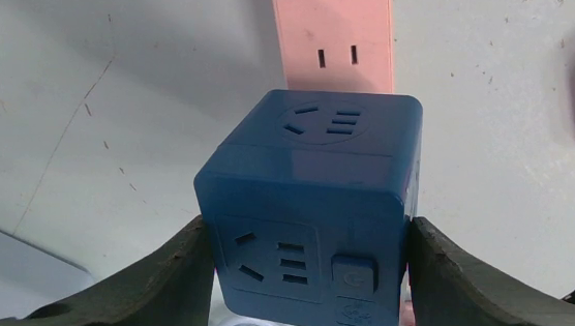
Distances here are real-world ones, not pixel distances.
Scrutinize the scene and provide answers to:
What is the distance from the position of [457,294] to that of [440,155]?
0.150 m

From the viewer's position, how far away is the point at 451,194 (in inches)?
9.59

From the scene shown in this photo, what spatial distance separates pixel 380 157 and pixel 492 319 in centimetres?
5.6

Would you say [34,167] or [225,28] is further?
[34,167]

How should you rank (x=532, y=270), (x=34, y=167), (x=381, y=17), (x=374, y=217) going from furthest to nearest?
(x=532, y=270) > (x=34, y=167) > (x=381, y=17) > (x=374, y=217)

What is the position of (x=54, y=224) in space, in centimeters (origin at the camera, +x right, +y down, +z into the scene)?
(-12.7, 3.3, 25.2)

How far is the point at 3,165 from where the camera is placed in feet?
0.761

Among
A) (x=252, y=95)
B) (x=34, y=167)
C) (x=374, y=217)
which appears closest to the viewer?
(x=374, y=217)

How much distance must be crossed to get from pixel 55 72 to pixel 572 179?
0.891ft

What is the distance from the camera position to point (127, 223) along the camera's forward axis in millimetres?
251

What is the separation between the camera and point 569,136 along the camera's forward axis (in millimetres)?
224

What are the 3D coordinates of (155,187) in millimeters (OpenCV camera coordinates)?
(-69, 13, 240)

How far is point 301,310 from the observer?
13.6 centimetres

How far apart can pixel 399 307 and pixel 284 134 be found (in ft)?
0.200

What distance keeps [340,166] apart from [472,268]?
1.64 inches

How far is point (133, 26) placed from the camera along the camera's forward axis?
19.6 cm

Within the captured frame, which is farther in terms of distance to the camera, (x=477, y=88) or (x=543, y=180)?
(x=543, y=180)

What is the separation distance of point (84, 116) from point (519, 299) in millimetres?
203

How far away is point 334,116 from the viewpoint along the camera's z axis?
0.142 meters

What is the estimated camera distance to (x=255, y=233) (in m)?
0.126

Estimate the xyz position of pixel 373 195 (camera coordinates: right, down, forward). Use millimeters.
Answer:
(21, 8, 108)

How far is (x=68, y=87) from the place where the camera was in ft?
0.690

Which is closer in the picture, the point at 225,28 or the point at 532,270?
the point at 225,28
